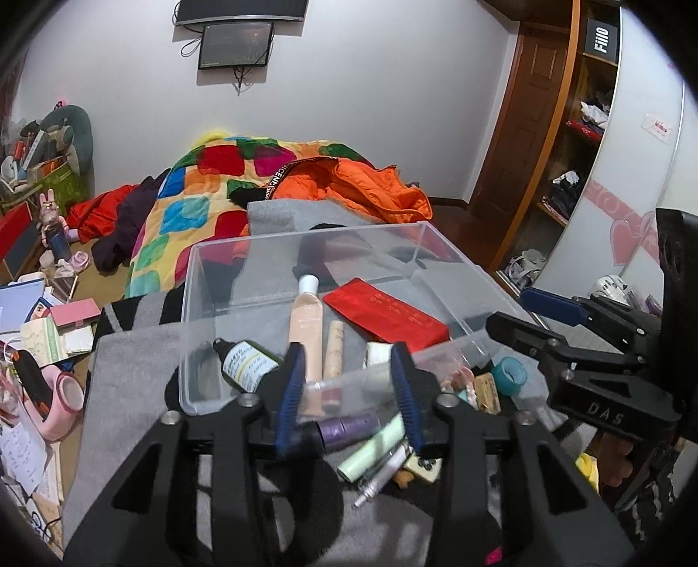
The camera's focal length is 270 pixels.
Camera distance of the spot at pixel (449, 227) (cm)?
The spot at pixel (449, 227) sits about 202.0 cm away.
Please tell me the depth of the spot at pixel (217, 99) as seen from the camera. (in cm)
Estimated at 115.5 cm.
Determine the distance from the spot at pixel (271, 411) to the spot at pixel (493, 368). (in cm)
Roughly 24.7 cm in a straight line.
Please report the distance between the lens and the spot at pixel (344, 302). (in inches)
Close to 10.9 in.
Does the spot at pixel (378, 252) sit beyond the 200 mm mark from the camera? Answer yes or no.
Yes.
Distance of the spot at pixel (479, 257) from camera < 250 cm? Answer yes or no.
Yes.
